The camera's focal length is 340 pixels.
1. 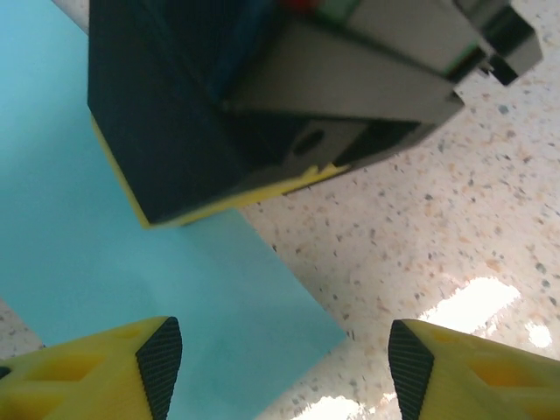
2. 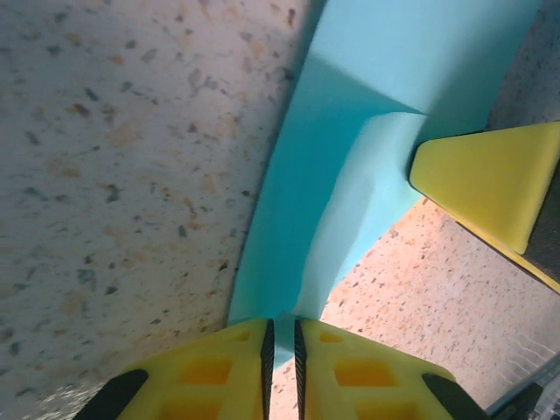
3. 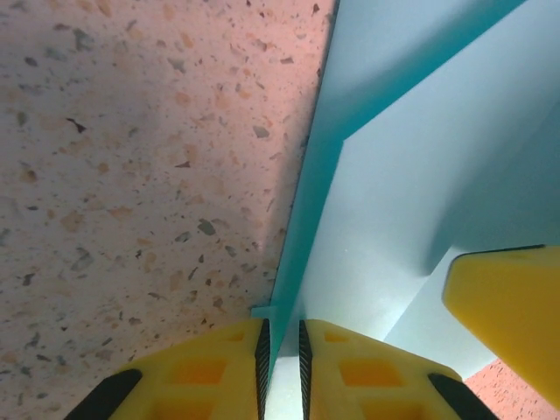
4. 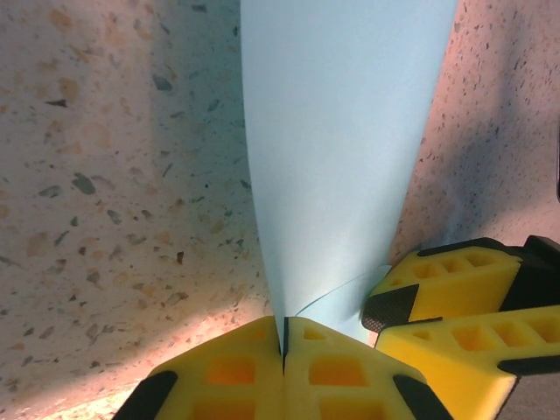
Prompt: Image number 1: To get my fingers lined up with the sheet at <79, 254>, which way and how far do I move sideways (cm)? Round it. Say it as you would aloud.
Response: eight centimetres left

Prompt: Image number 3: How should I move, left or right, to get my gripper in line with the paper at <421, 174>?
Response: right

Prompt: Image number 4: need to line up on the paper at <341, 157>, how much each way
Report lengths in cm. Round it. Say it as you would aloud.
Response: two centimetres right, four centimetres up

